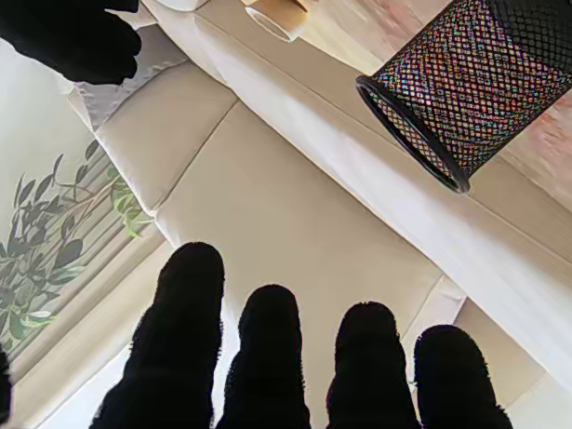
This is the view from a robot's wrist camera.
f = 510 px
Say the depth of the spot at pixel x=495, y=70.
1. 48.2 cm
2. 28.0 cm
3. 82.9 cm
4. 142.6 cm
2. 28.0 cm
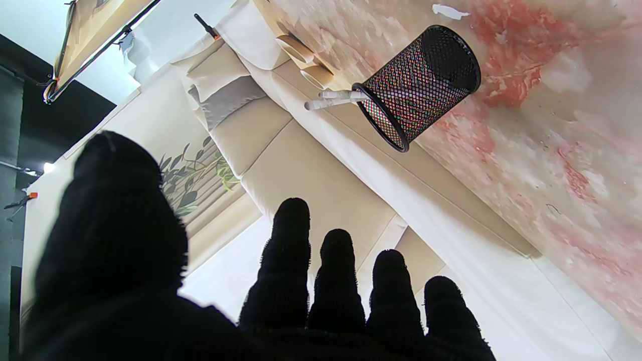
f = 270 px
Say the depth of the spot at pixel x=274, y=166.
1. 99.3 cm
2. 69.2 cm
2. 69.2 cm
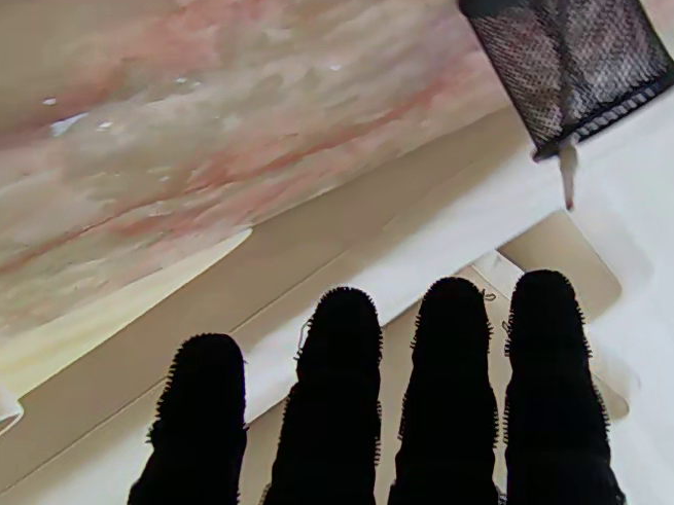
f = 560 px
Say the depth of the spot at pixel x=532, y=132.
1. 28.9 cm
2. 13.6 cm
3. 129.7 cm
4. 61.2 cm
1. 28.9 cm
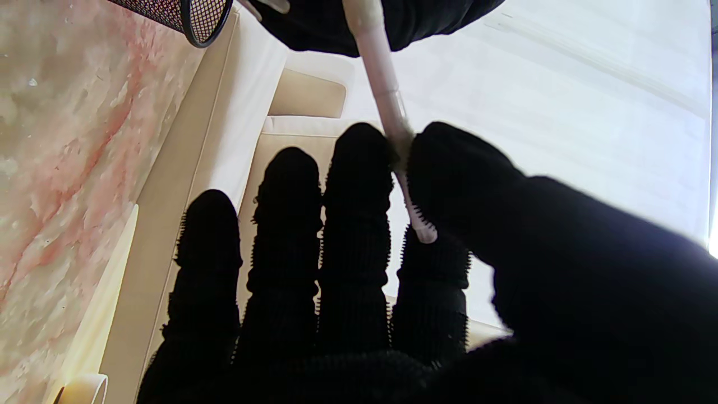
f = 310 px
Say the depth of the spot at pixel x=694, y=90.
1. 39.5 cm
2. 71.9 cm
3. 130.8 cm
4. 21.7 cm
2. 71.9 cm
